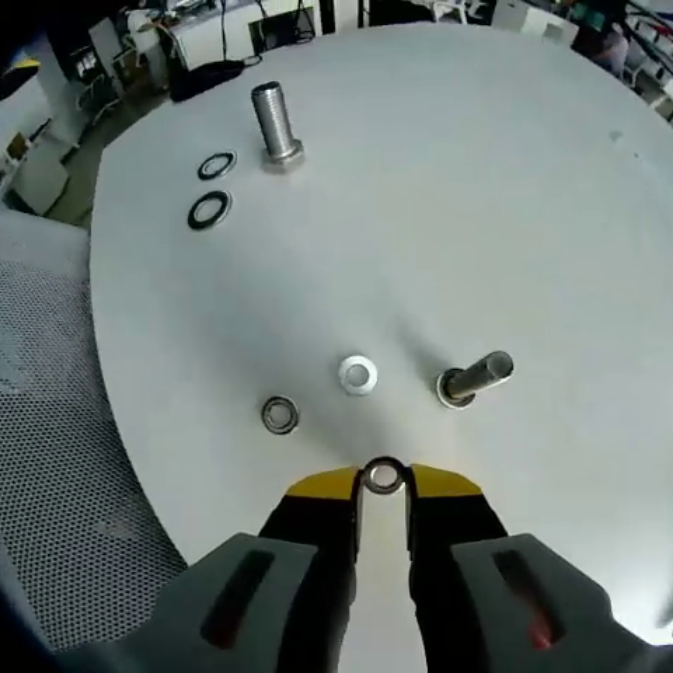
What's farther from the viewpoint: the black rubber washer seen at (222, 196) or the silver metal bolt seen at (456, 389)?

black rubber washer

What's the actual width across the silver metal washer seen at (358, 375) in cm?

1.9

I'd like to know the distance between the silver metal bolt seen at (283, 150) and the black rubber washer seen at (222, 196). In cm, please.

5.5

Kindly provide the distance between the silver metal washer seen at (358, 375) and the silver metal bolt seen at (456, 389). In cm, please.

4.7

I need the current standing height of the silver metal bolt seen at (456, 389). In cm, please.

6.1

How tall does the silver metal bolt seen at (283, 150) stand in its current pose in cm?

6.5

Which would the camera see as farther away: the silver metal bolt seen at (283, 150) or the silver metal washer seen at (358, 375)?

silver metal bolt

